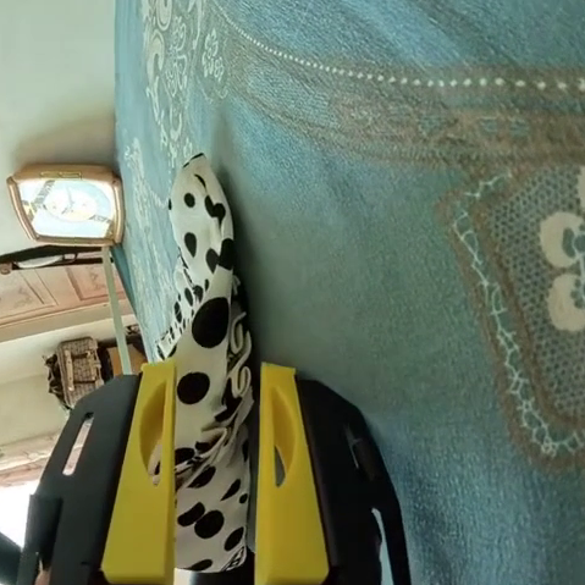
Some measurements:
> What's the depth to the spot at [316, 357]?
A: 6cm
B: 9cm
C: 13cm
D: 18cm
D
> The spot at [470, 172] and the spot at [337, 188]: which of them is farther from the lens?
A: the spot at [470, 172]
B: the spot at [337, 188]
B
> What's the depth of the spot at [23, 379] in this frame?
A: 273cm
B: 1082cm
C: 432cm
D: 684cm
A
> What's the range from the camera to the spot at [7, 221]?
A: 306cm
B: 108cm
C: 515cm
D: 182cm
B
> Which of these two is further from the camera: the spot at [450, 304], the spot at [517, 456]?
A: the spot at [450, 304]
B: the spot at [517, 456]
A
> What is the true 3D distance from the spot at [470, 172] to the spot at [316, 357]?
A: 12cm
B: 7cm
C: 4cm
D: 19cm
A
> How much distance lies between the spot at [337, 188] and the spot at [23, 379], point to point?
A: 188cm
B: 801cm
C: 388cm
C
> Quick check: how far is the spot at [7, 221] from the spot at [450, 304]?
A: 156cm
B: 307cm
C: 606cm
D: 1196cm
A
